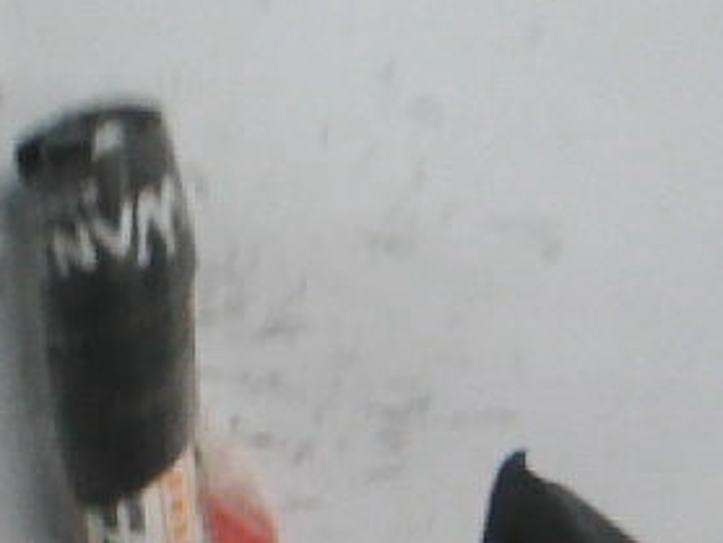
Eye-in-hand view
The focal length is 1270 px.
- Tell me if point x=521, y=248 is beyond 30 centimeters from the camera.
- no
- Check: point x=477, y=84 nearer than 20 centimeters to camera?
- yes
- Say the depth of point x=110, y=172. Give it in cm.
- 14.4 centimeters
